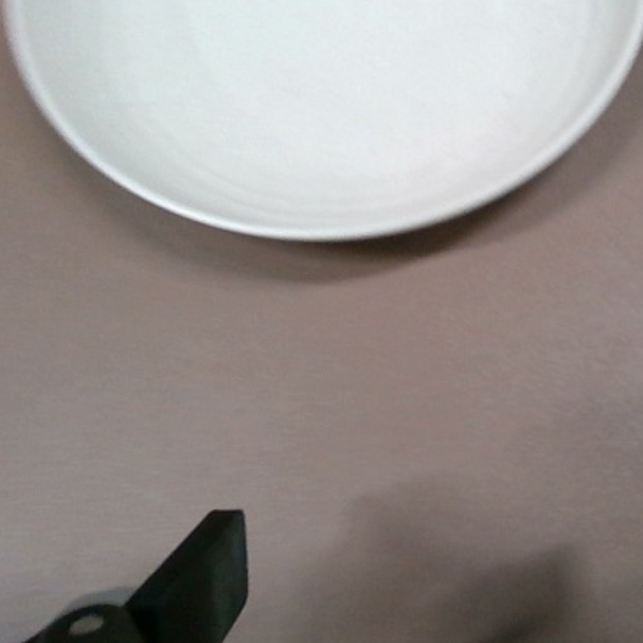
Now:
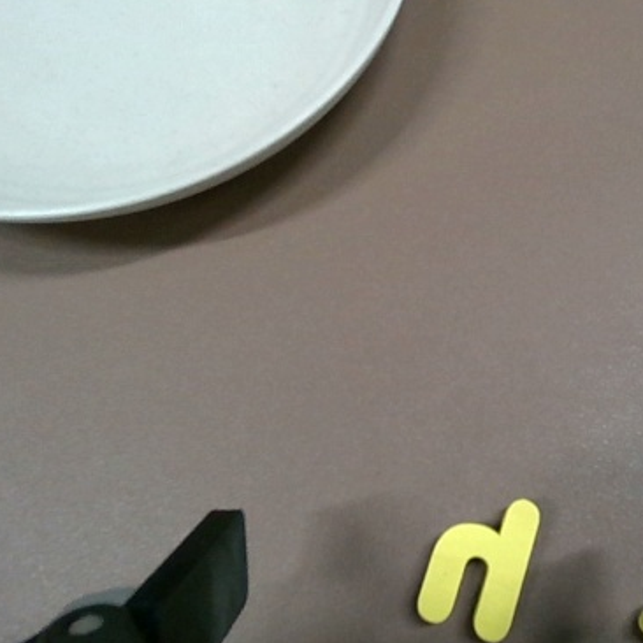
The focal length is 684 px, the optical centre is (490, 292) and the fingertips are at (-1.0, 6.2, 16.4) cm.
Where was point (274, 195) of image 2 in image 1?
[518, 203]
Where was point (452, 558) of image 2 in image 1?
out of view
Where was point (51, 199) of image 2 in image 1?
[315, 211]
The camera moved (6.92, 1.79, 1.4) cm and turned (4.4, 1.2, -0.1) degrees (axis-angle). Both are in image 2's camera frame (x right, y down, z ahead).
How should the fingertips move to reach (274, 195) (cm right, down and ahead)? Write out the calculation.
Match in image 1: (518, 203)
Lens distortion: small
With the camera's turn undone = (518, 203) rotated by (-4.4, -1.2, 0.1) degrees = (504, 256)
Parallax in x = 504 - 274 = 230 px
Pixels from centre = 504 - 490 = 14 px
Depth = (focal length * move right - pixels from centre * move ahead) / parallax = (684 * 6.92 - 14 * 1.4) / 230 = (4733.28 - 19.6) / 230 = 4713.68 / 230 = 20.5 cm
Right of the camera = (x - centre x) * depth / focal length = (274 - 490) * 20.5 / 684 = -6.5 cm
Down from the camera = (y - centre y) * depth / focal length = (195 - 292) * 20.5 / 684 = -2.9 cm
From the fingertips = (right, down, depth) - fingertips = (-6.5, -2.9, 20.5) - (-1.0, 6.2, 16.4) = (-5.5, -9.1, 4.1) cm
Would the fingertips close on that exact spot? no
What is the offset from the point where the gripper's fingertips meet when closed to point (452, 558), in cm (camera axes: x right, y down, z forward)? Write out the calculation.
Match in image 1: out of view, so can't triangulate
Depth by eye: about 16.6 cm
Right of the camera = (x - centre x) * depth / focal length = (452 - 490) * 16.6 / 684 = -0.9 cm
Down from the camera = (y - centre y) * depth / focal length = (558 - 292) * 16.6 / 684 = 6.5 cm
From the fingertips = (right, down, depth) - fingertips = (-0.9, 6.5, 16.6) - (-1.0, 6.2, 16.4) = (0.1, 0.3, 0.2) cm
Would the fingertips close on that exact spot? yes
